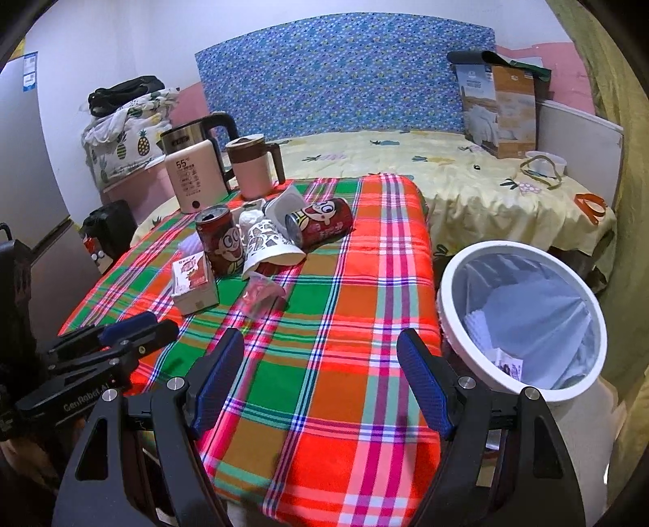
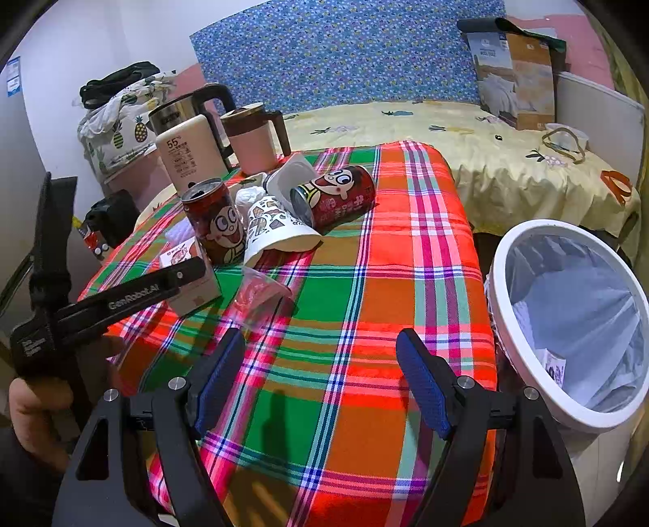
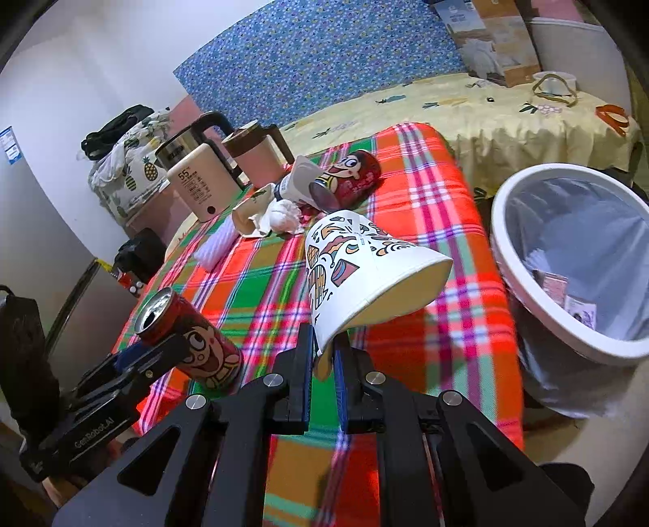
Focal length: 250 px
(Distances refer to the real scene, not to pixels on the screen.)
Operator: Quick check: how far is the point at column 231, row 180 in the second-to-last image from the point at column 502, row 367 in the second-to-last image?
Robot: 516 mm.
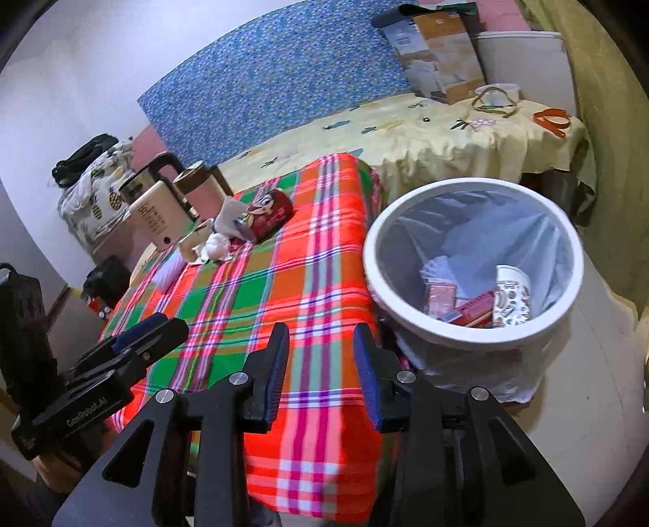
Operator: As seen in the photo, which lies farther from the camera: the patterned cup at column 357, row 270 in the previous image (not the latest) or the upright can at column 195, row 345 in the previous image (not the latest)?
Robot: The upright can.
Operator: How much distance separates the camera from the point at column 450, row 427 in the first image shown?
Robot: 57 mm.
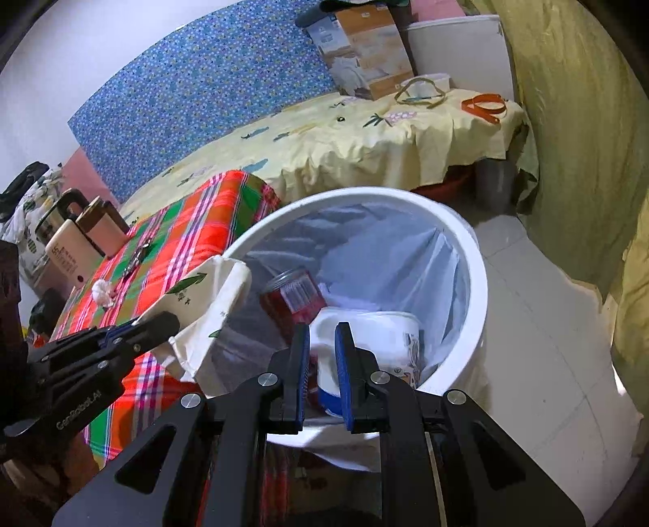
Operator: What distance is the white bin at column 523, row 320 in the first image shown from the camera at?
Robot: 273 mm.
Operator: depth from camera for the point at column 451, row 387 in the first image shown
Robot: 70 mm.
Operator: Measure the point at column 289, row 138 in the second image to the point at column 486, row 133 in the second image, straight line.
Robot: 786 mm.
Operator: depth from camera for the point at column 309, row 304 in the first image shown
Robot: 260 mm.
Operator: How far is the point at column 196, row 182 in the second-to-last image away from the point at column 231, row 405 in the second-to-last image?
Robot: 547 mm.
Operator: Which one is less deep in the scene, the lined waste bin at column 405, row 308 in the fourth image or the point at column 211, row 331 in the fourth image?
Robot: The lined waste bin at column 405, row 308 in the fourth image.
